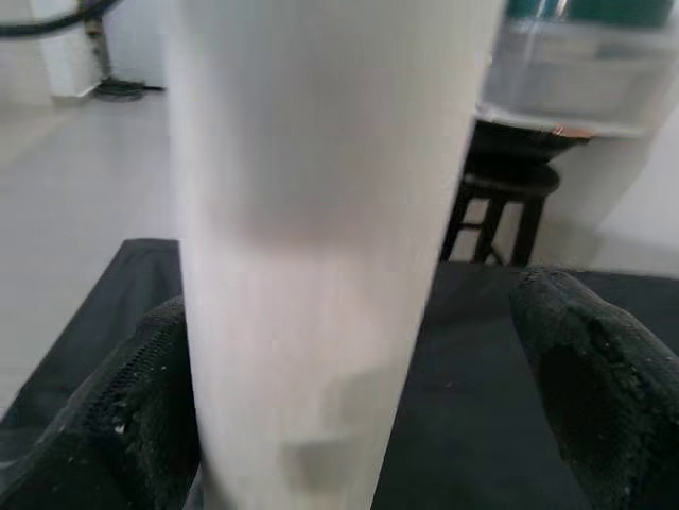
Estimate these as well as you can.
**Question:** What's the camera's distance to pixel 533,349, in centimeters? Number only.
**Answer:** 8.4

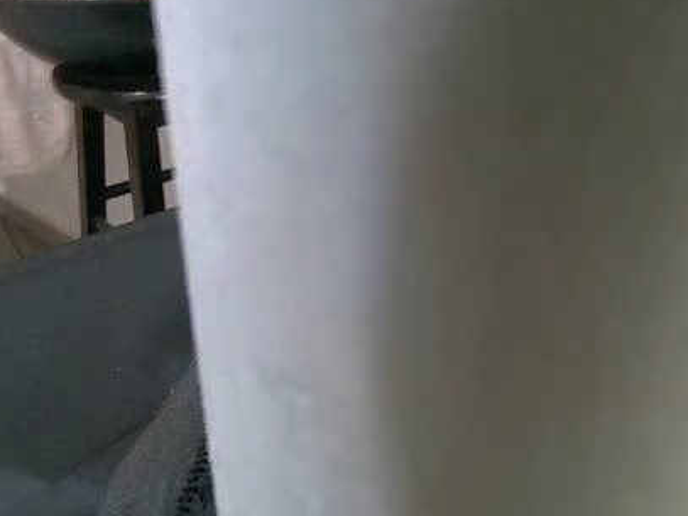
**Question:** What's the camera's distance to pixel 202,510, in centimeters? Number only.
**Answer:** 6.6

